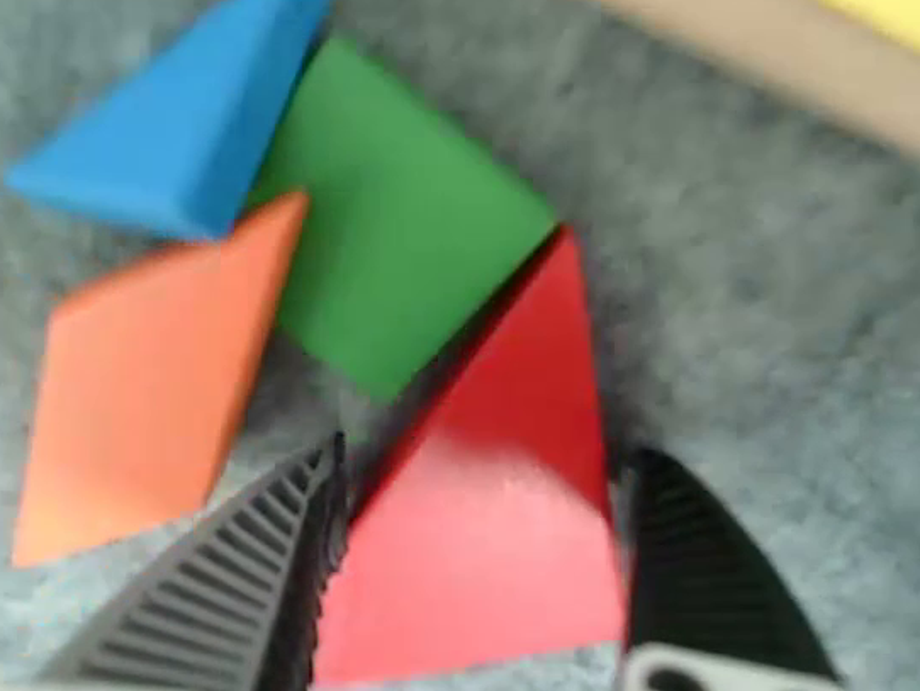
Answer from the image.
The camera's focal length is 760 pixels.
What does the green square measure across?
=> 3.3 centimeters
